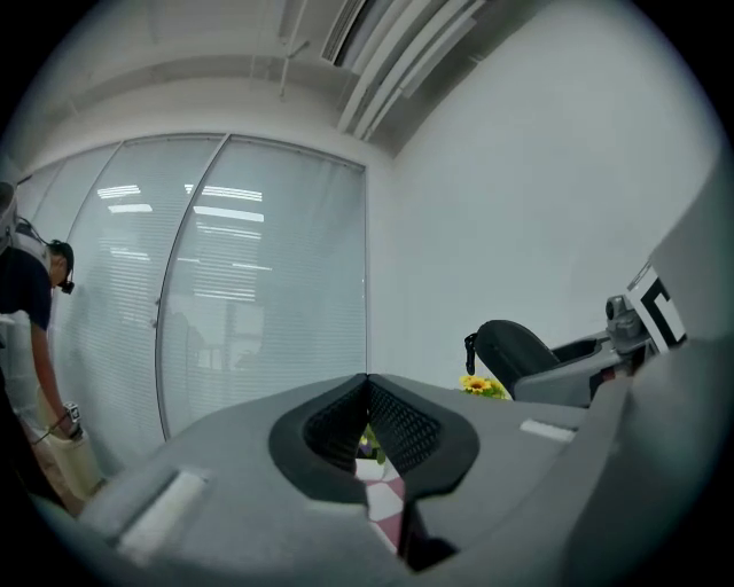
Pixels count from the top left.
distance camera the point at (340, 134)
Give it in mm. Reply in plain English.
Maybe 1144 millimeters.
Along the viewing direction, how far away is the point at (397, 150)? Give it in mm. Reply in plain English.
The camera is 1292 millimeters from the point at (397, 150).
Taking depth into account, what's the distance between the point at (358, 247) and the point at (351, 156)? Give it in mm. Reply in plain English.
It's about 798 millimeters.
